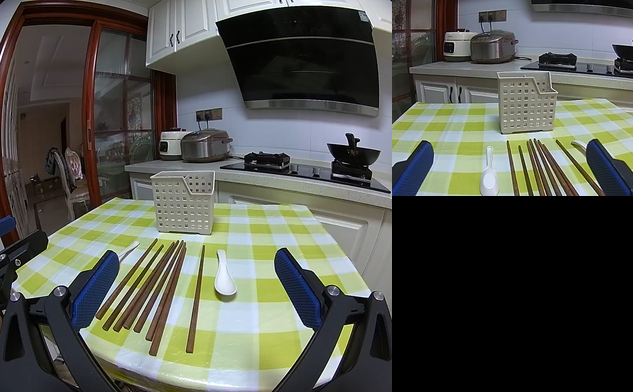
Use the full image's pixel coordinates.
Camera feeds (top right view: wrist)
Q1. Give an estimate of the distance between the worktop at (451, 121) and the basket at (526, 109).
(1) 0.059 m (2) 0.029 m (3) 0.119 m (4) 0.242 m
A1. (4) 0.242 m

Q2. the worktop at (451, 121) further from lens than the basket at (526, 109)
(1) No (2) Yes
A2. (2) Yes

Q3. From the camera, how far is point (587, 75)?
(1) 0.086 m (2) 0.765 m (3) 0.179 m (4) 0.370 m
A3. (2) 0.765 m

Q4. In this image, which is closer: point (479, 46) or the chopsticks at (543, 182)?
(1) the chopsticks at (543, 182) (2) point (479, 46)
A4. (1) the chopsticks at (543, 182)

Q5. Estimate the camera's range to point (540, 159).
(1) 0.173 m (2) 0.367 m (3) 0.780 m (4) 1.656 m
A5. (2) 0.367 m

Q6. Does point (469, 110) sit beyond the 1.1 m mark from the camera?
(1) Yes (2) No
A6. (2) No

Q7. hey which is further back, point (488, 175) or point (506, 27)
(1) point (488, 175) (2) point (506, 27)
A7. (2) point (506, 27)

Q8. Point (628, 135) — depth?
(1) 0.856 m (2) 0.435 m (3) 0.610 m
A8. (2) 0.435 m

